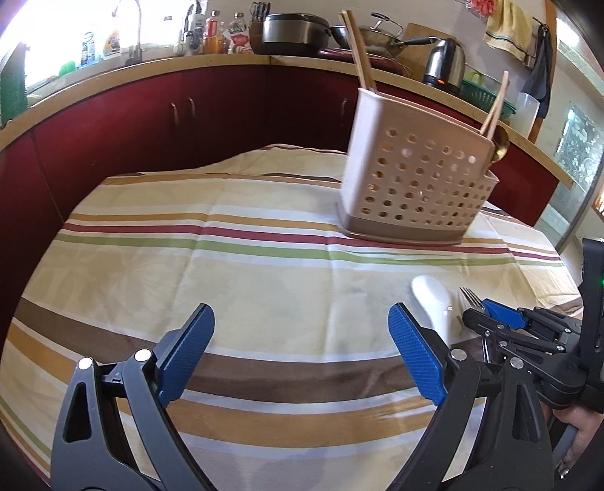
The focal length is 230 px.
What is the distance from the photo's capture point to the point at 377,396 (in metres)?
0.129

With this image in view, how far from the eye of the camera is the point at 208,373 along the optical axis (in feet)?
0.424

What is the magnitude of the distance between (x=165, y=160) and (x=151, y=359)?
0.615m

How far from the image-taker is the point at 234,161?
40.2 cm

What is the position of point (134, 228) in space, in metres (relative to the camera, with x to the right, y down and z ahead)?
(-0.188, -0.017, 0.211)

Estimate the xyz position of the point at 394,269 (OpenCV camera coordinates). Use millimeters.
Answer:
(91, 25, 216)

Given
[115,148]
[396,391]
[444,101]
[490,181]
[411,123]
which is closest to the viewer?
[396,391]

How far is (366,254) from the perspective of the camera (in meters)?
0.227

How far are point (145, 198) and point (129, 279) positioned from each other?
5.23 inches

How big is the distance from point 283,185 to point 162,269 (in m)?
0.183

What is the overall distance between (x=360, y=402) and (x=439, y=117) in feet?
0.731

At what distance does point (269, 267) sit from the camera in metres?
0.201

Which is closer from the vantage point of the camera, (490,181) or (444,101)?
(490,181)

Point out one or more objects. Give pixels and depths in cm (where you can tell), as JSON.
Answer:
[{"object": "caddy", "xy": [412, 181], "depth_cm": 19.4}, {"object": "gold spoon", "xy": [500, 145]}, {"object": "kettle", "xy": [444, 62]}]

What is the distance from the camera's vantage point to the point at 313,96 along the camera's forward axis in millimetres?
671

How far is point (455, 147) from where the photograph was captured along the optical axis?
163mm

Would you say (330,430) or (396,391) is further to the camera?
(396,391)

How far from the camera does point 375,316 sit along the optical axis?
177 mm
